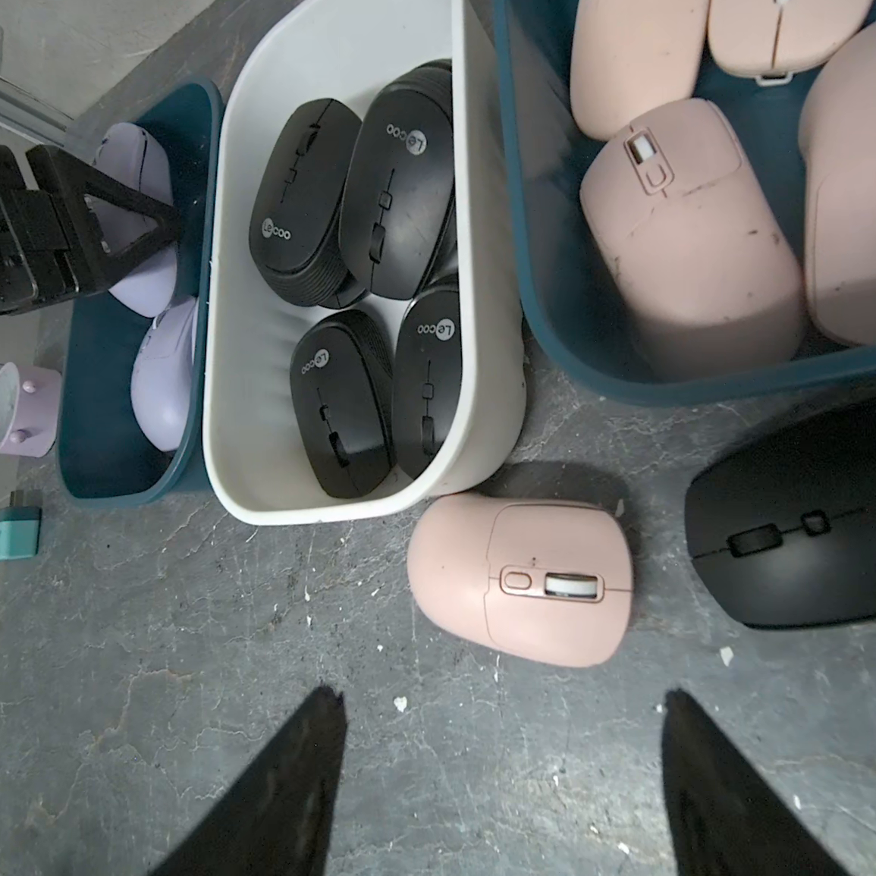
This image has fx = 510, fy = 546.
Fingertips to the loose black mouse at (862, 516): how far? around 117 millimeters
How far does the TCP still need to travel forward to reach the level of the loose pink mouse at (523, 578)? around 86 millimeters
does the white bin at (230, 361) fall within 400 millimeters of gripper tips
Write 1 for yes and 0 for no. 1
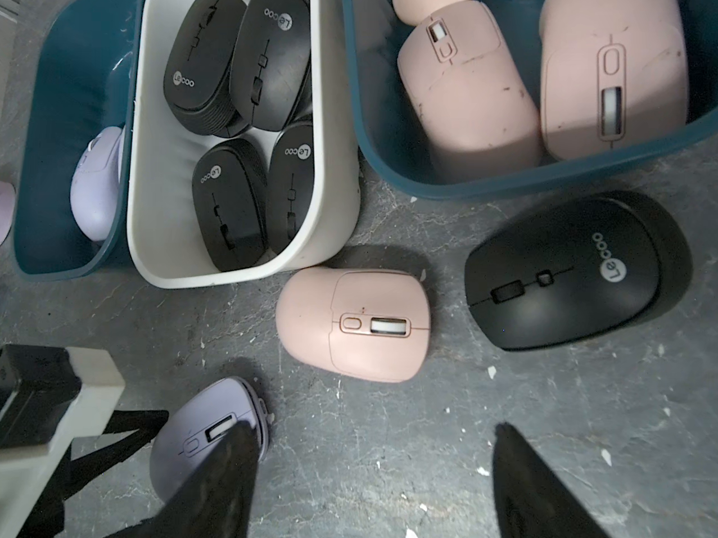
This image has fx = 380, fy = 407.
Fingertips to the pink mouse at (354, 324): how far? around 114 millimeters
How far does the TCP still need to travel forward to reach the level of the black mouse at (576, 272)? around 79 millimeters
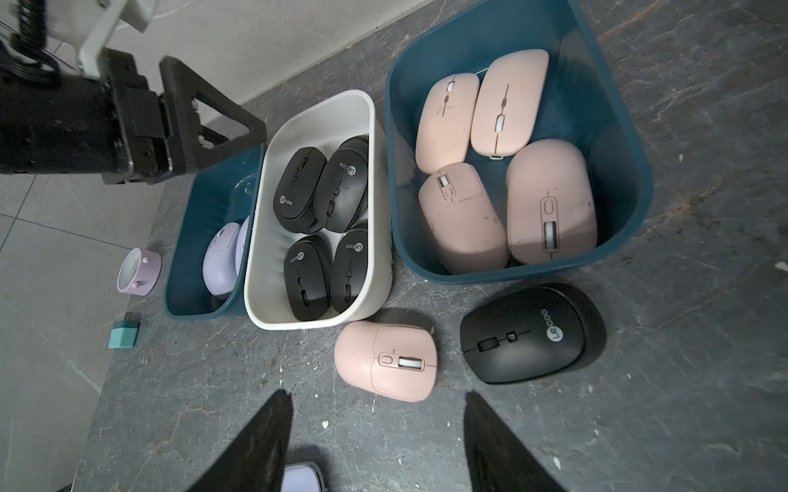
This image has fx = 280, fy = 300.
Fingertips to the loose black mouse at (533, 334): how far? around 146 millimeters
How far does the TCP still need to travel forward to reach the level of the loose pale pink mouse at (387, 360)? around 108 millimeters
